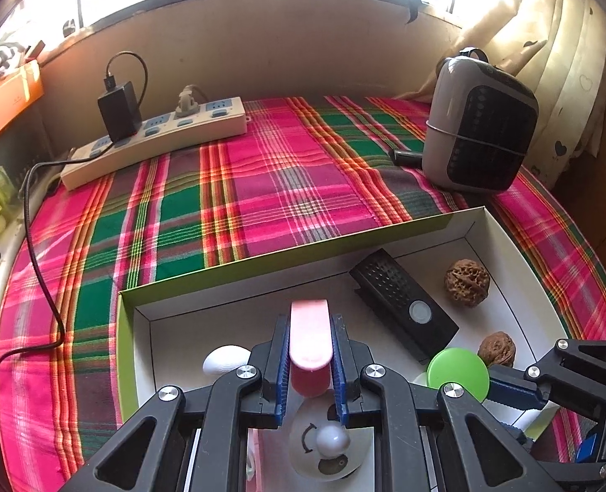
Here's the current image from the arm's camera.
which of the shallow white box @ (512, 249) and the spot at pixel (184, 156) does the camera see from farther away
The spot at pixel (184, 156).
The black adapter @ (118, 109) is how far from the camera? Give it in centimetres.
About 20.3 centimetres.
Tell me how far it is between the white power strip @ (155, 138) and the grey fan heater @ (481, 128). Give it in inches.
About 12.6 inches.
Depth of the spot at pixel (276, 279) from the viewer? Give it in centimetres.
About 13.6 centimetres.
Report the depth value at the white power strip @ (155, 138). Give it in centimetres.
About 23.3 centimetres.
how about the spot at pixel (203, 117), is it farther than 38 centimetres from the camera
No.
